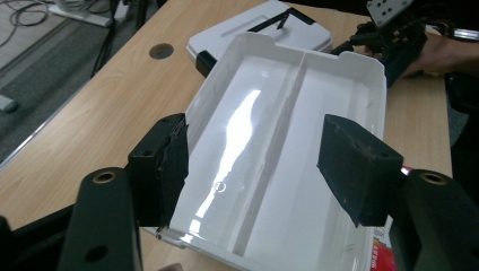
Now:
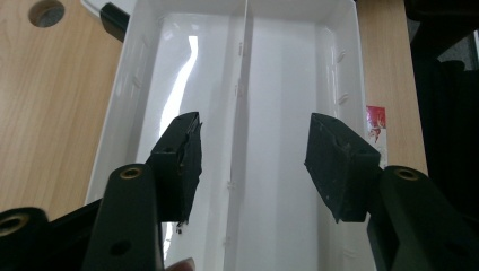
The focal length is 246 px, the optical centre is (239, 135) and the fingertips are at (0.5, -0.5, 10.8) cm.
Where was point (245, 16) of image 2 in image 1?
[301, 64]
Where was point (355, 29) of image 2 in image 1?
[383, 85]
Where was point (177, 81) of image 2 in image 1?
[242, 101]
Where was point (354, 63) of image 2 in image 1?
[377, 107]
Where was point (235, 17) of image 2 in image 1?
[294, 66]
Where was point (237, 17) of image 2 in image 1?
[296, 66]
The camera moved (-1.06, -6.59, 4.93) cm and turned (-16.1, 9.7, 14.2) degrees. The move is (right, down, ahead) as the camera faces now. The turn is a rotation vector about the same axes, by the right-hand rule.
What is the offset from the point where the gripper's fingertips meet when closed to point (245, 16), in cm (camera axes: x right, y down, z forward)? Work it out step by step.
Match in image 1: (301, 64)
Lens distortion: small
Without the rotation = (301, 64) rotated by (16.1, -9.7, -14.2) degrees = (233, -27)
Disparity in y = -27 - 16 = -43 px
Pixels from centre = -27 - 135 = -162 px
Depth = (focal length * move down - pixels from centre * move ahead) / disparity = (246 * (-6.59) - (-162) * 4.93) / (-43) = (-1621.14 - (-798.66)) / (-43) = -822.48 / (-43) = 19.1 cm
Right of the camera = (x - centre x) * depth / focal length = (245 - 239) * 19.1 / 246 = 0.5 cm
Down from the camera = (y - centre y) * depth / focal length = (16 - 135) * 19.1 / 246 = -9.2 cm
From the fingertips = (right, down, depth) - fingertips = (0.5, -9.2, 19.1) - (0.5, -0.5, 10.8) = (0.0, -8.7, 8.3) cm
Would closing now pinch that exact spot? no
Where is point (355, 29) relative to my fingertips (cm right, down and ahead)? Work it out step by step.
Match in image 1: (383, 85)
Lens distortion: small
Without the rotation = (383, 85) rotated by (16.1, -9.7, -14.2) degrees = (320, -17)
Disparity in y = -17 - 29 = -46 px
Pixels from centre = -17 - 135 = -152 px
Depth = (focal length * move down - pixels from centre * move ahead) / disparity = (246 * (-6.59) - (-152) * 4.93) / (-46) = (-1621.14 - (-749.36)) / (-46) = -871.78 / (-46) = 19.0 cm
Right of the camera = (x - centre x) * depth / focal length = (355 - 239) * 19.0 / 246 = 9.0 cm
Down from the camera = (y - centre y) * depth / focal length = (29 - 135) * 19.0 / 246 = -8.2 cm
From the fingertips = (right, down, depth) - fingertips = (9.0, -8.2, 19.0) - (0.5, -0.5, 10.8) = (8.5, -7.7, 8.2) cm
Would closing now pinch that exact spot? no
